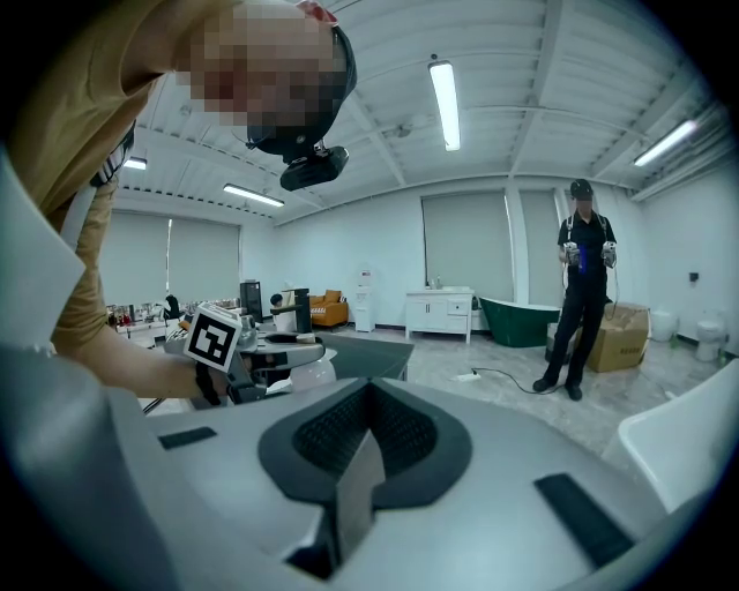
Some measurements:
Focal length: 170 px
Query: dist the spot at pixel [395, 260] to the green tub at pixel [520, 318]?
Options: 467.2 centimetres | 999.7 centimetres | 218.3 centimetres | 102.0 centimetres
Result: 218.3 centimetres
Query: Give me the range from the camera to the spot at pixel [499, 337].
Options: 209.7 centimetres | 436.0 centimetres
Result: 209.7 centimetres
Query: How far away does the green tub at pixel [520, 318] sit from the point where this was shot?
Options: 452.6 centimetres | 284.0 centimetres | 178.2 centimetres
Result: 178.2 centimetres
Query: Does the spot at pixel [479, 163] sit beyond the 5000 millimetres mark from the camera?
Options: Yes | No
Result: No
